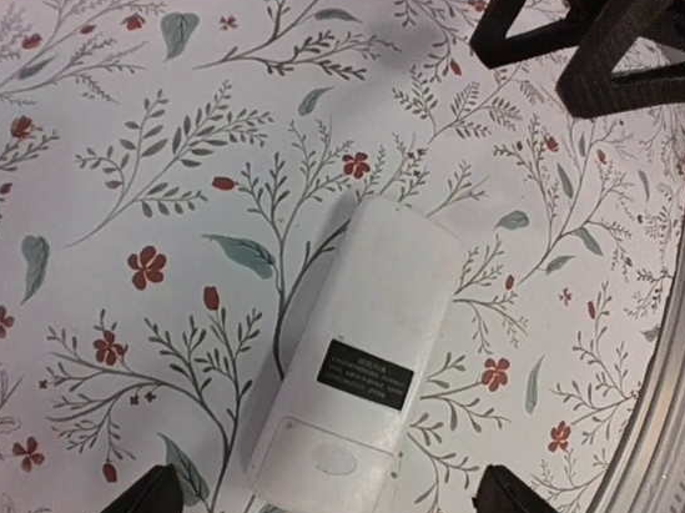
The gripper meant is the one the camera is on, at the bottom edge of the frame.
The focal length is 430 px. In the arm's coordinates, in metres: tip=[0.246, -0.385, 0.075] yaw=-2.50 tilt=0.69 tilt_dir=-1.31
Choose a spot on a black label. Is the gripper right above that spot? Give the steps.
Black label: at (352, 371)
Where the gripper would land: (283, 448)
Error right in the image ≈ 0.027 m
Error up in the image ≈ 0.029 m
Image right, in the arm's axes = (cos(yaw), sin(yaw)) = (cos(-2.50), sin(-2.50)) = (-0.801, -0.598)
Image up, in the arm's axes = (-sin(yaw), cos(yaw)) = (0.598, -0.801)
Move = error right · image right + error up · image up = 0.027 · (-0.801, -0.598) + 0.029 · (0.598, -0.801) = (-0.004, -0.039) m
New position = tip + move = (0.246, -0.385) + (-0.004, -0.039) = (0.242, -0.424) m
Length of the move = √((-0.004)² + (-0.039)²) = 0.039 m
Lined up (within 0.02 m)? 0.039 ≥ 0.02, so no
